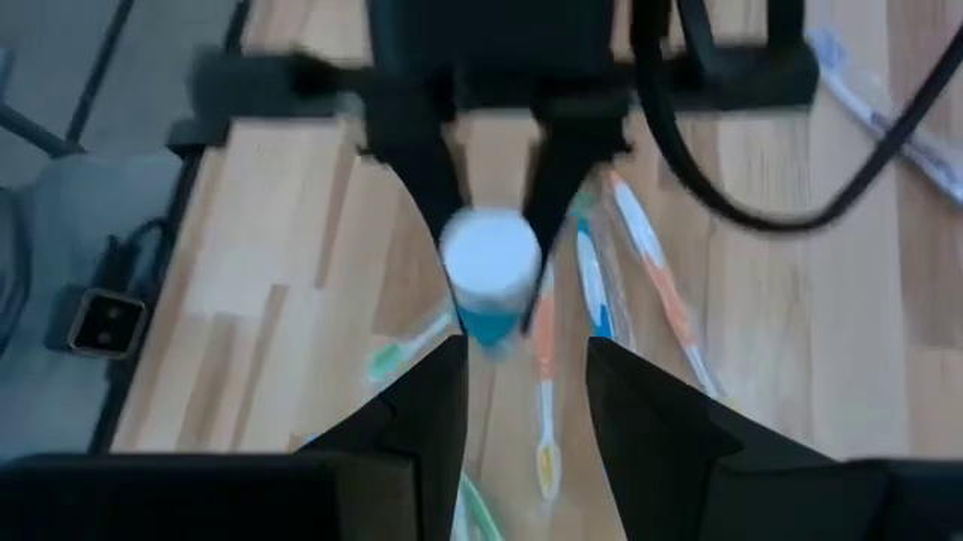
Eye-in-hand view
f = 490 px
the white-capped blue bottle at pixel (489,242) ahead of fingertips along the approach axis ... 1.7 centimeters
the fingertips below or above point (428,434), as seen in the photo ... Above
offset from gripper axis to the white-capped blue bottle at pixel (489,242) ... Left: 0.9 centimeters, up: 2.1 centimeters
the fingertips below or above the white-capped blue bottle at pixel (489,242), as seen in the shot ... Below
